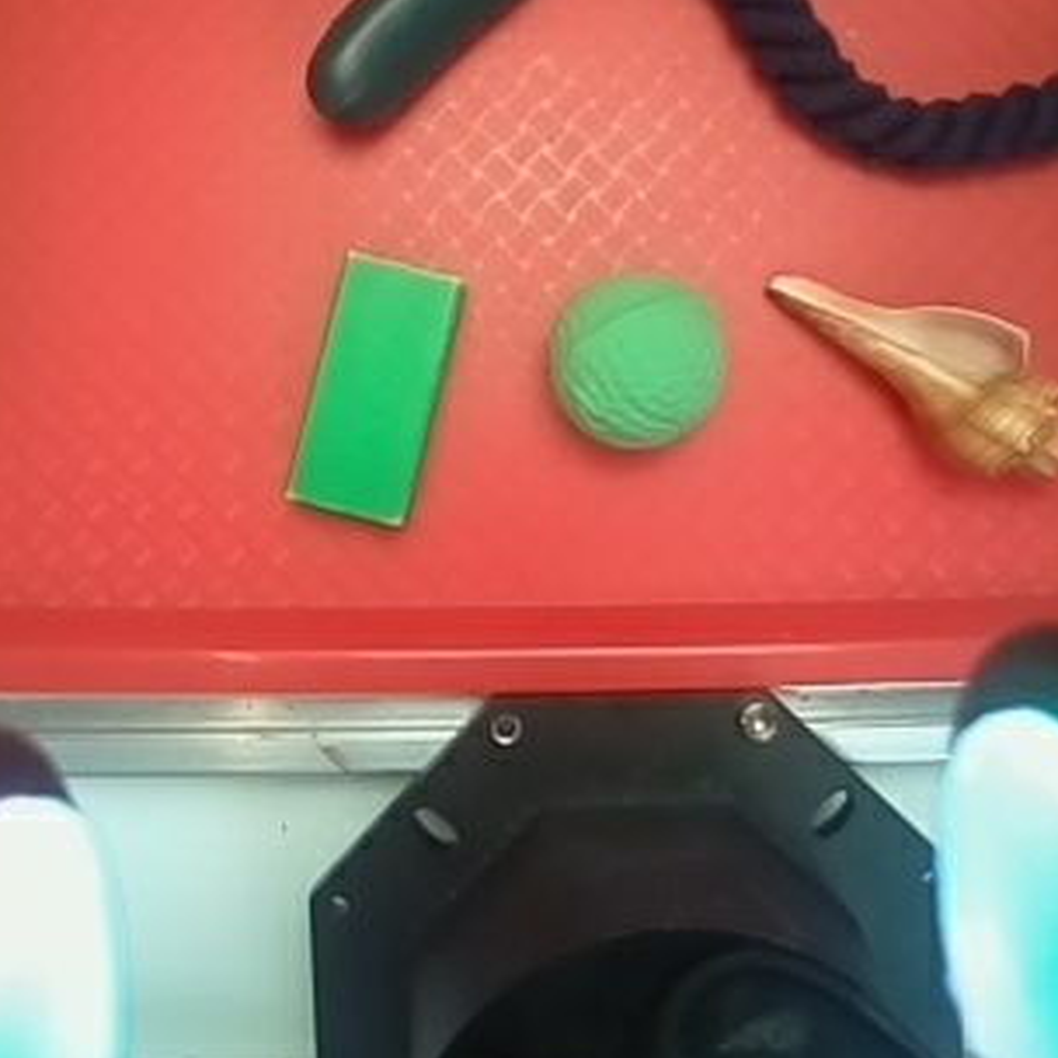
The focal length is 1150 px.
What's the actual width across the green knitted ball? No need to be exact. 4 centimeters
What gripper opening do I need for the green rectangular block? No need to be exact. 3 centimeters
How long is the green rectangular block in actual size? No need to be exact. 6 centimeters
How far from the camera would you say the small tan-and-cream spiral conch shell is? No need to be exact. 27 centimeters
